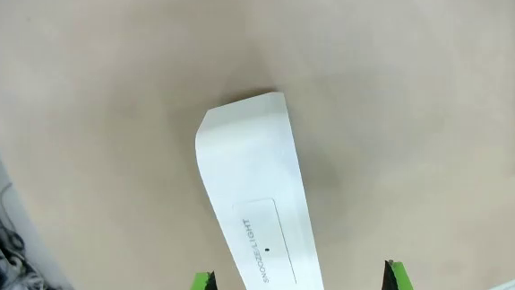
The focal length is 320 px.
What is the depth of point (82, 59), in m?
0.184
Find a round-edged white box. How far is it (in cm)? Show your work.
Location: (255, 197)
Opposite edges: (215, 216), (305, 196)
Span in the image = √((305 - 215)² + (216 - 196)²) = 92 px
True span ≈ 4.7 cm
Distance = focal length · true span / span in the image = 320 · 4.7 / 92 = 16.3 cm
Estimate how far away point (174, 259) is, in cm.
27.2
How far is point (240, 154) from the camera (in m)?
0.149
